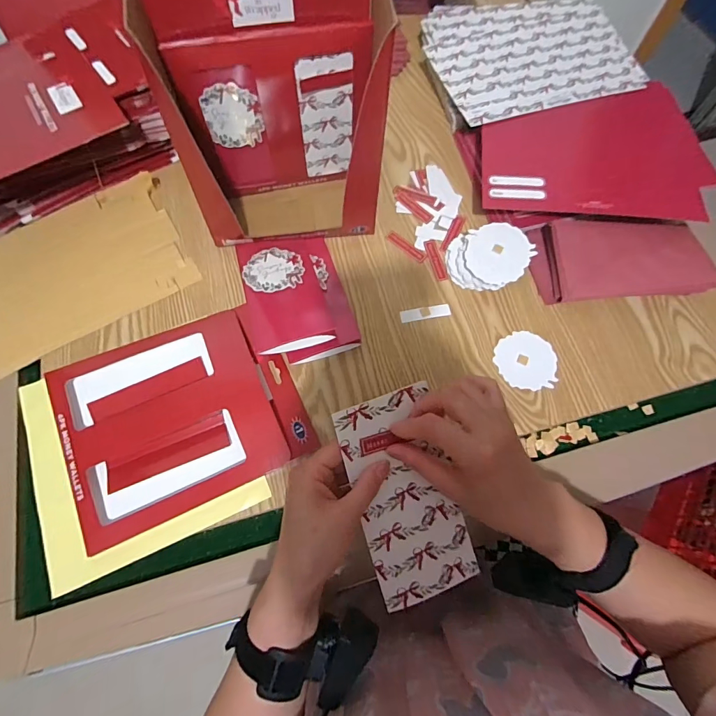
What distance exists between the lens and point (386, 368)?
0.444 metres

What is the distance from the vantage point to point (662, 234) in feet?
1.526

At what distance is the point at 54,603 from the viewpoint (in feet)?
1.150

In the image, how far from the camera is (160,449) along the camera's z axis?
1.327 feet

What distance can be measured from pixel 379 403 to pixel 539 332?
246 mm

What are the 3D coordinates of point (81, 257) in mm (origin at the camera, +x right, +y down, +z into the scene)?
(-331, -120, 484)

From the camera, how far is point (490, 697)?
11.15 inches

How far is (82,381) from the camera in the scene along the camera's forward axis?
0.418m

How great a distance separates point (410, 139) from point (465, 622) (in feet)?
1.927

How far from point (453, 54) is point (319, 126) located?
10.28 inches

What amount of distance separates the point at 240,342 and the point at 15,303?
0.264 m

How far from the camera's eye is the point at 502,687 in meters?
0.290

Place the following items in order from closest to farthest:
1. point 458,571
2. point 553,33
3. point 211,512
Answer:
1. point 458,571
2. point 211,512
3. point 553,33

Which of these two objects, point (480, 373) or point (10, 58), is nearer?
point (480, 373)

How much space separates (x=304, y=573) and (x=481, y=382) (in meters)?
0.190

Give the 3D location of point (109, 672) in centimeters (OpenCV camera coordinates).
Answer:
(-53.4, 67.6, 86.8)

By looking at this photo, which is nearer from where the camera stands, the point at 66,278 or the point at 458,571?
the point at 458,571

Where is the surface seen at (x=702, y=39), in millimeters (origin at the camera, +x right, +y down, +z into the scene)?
(1341, -1241, 1571)

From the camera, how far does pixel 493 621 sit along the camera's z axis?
386 millimetres

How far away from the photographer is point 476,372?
0.442m

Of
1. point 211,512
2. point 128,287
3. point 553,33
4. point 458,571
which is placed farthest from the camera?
point 553,33

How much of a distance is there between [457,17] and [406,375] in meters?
0.530
